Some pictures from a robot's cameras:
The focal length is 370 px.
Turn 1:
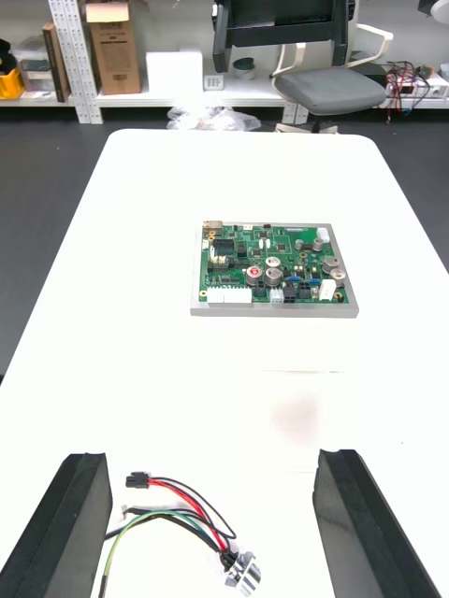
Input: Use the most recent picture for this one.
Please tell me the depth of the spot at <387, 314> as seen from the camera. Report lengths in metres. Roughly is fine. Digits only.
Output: 0.61
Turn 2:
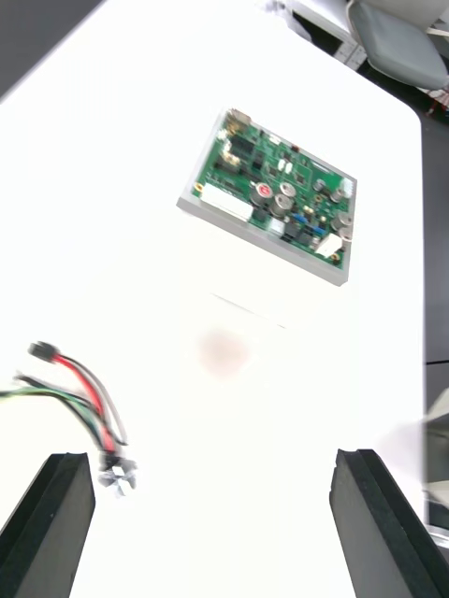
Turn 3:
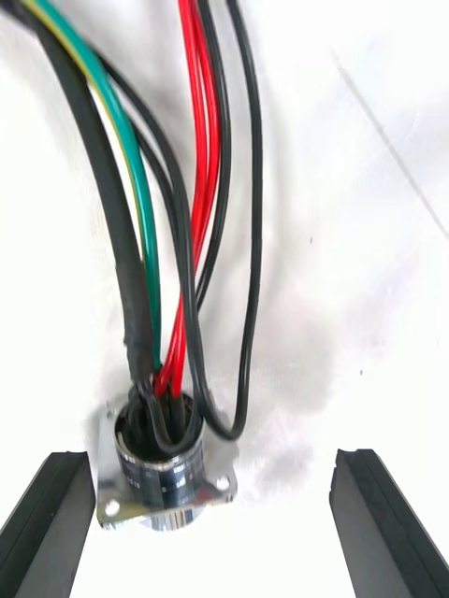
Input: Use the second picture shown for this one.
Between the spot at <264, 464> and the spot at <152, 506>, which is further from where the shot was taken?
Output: spot at <264, 464>
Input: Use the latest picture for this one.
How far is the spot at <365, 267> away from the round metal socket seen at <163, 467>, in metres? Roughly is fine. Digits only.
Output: 0.07
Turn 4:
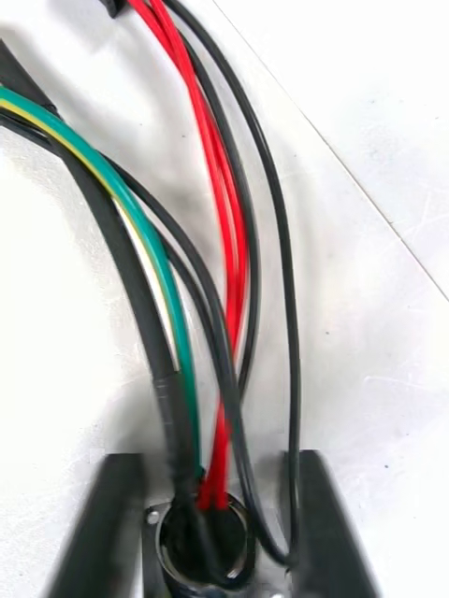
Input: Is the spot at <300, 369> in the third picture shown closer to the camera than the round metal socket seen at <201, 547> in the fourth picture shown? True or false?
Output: false
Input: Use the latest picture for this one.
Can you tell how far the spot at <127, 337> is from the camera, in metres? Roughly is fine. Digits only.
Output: 0.09
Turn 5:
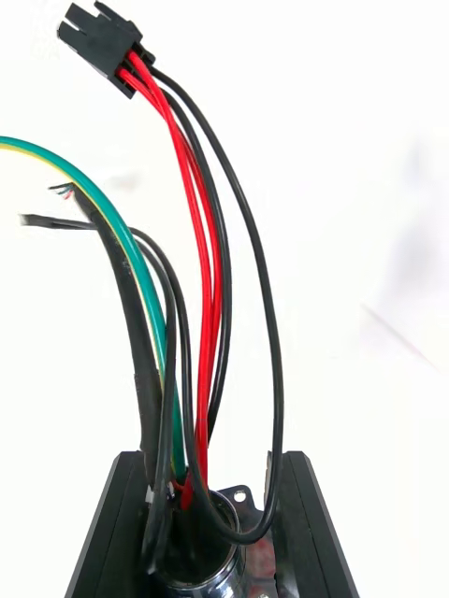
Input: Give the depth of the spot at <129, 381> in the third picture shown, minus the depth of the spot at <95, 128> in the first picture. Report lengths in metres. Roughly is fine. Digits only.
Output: -2.40
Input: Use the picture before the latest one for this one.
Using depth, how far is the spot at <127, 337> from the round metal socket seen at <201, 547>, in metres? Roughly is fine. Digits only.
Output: 0.05
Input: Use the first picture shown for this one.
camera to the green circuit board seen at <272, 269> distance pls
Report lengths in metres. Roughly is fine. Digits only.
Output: 0.45
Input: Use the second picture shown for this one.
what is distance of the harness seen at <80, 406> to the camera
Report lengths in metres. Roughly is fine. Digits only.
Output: 0.37
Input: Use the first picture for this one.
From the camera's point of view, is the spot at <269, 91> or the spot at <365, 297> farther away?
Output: spot at <269, 91>
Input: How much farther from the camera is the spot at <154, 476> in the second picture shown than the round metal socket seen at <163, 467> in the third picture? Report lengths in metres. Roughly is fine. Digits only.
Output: 0.29
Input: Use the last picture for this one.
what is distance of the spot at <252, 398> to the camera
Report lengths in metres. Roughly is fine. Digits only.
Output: 0.18
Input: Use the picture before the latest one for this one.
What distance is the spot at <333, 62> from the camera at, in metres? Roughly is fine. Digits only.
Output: 0.08
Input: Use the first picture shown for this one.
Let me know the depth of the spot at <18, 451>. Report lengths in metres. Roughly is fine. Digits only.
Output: 0.44
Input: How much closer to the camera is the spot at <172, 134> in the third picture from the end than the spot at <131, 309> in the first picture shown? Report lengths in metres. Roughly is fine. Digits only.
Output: 0.51
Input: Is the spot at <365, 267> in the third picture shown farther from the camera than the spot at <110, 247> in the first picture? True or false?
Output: false
